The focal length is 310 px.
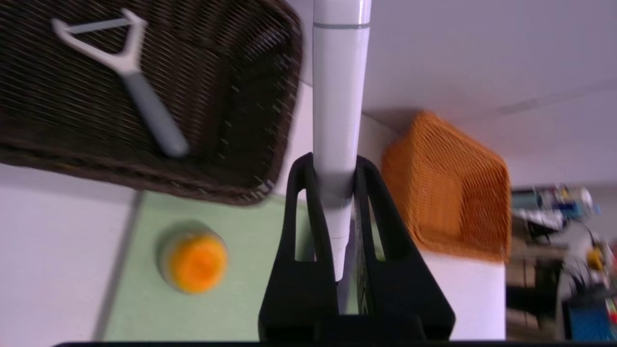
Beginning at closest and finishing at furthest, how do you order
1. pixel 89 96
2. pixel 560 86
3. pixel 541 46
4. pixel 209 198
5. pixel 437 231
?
pixel 209 198, pixel 89 96, pixel 541 46, pixel 560 86, pixel 437 231

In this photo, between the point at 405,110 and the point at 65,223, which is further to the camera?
the point at 405,110

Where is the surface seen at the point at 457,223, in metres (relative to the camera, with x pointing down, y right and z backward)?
(0.102, 0.293, -0.598)

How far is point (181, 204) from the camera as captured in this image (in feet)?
1.043

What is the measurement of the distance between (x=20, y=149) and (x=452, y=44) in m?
0.372

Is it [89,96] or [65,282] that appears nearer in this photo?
[65,282]

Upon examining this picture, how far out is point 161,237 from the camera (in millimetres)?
304

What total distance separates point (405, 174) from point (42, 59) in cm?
41.7

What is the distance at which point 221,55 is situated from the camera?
1.163 ft

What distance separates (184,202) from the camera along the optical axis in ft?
1.050

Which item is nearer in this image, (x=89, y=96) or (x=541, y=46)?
(x=89, y=96)

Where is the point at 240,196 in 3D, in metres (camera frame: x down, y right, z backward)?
(0.022, -0.055, -0.267)

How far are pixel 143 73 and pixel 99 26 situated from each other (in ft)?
0.174

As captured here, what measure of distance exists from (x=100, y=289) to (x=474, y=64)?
441 millimetres

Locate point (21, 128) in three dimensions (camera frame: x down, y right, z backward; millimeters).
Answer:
(-29, -196, -213)

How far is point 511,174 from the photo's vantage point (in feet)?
2.090

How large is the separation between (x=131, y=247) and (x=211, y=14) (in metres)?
0.239

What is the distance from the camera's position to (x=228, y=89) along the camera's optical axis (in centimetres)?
35.7

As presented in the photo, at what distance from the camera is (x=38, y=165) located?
0.184m

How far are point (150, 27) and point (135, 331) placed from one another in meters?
0.295

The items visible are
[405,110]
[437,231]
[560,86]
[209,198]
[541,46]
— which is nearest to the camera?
[209,198]

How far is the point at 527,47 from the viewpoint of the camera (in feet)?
1.030

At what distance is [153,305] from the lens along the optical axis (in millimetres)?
293
